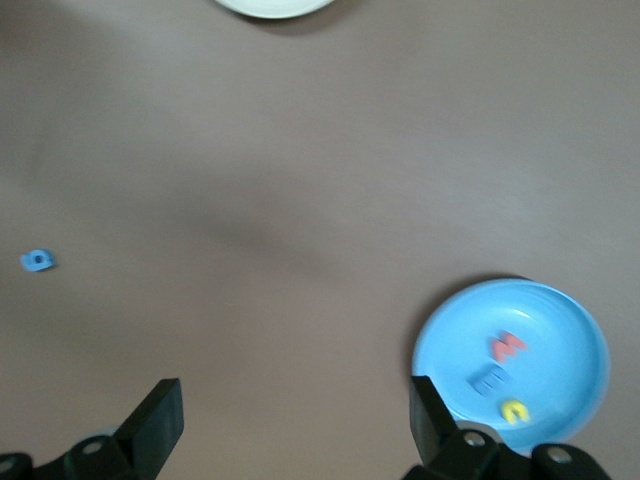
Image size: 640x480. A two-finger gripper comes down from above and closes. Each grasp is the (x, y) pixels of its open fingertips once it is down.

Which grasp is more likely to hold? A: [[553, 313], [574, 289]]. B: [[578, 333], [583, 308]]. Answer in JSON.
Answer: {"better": "A", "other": "finger_hits_object"}

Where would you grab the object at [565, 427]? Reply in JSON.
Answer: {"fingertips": [[553, 313], [575, 290]]}

